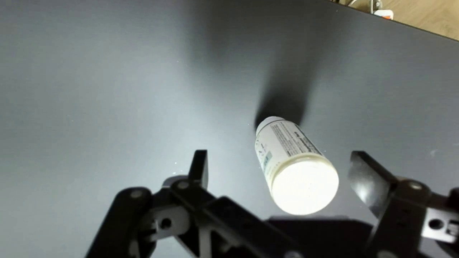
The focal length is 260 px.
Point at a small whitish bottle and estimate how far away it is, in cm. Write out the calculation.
Position in the image: (287, 143)
Opposite edges: (268, 186), (314, 145)
Apparent size = √((314 - 268)² + (186 - 145)²) = 62 px
True size ≈ 5.0 cm
Distance = focal length · true size / apparent size = 260 · 5.0 / 62 = 21.0 cm
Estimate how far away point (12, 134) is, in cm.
27.6
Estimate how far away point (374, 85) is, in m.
0.284
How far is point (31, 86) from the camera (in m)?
0.260
